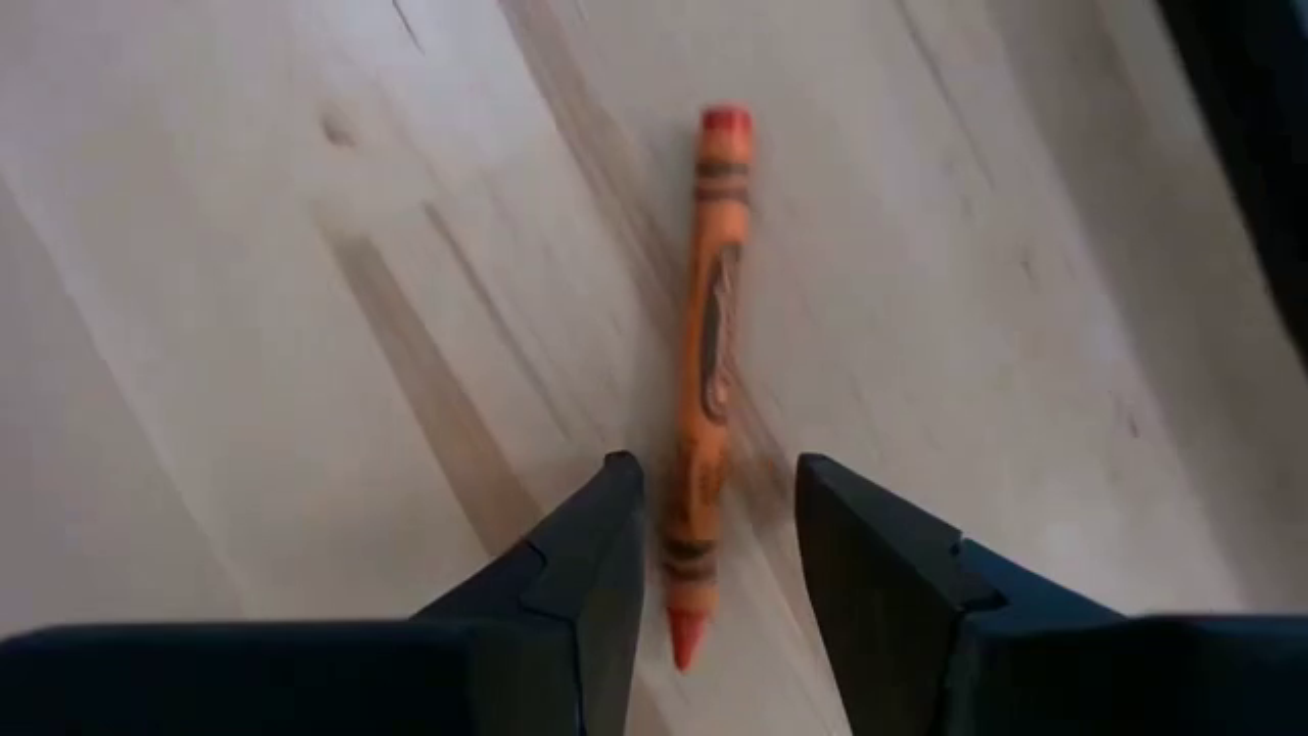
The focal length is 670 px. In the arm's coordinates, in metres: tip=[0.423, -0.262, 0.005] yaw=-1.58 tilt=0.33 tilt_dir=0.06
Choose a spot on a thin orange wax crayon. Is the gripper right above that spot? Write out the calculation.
Thin orange wax crayon: at (706, 369)
Where the gripper would land: (731, 479)
Error right in the image ≈ -0.005 m
Error up in the image ≈ 0.018 m
Image right, in the arm's axes = (cos(yaw), sin(yaw)) = (cos(-1.58), sin(-1.58)) = (-0.009, -1.000)
Image up, in the arm's axes = (-sin(yaw), cos(yaw)) = (1.000, -0.009)
Move = error right · image right + error up · image up = -0.005 · (-0.009, -1.000) + 0.018 · (1.000, -0.009) = (0.018, 0.005) m
Goal = tip + move = (0.423, -0.262) + (0.018, 0.005) = (0.441, -0.257) m
Distance to move = √(0.018² + 0.005²) = 0.019 m
Lined up (within 0.02 m)? 0.019 < 0.02, so yes
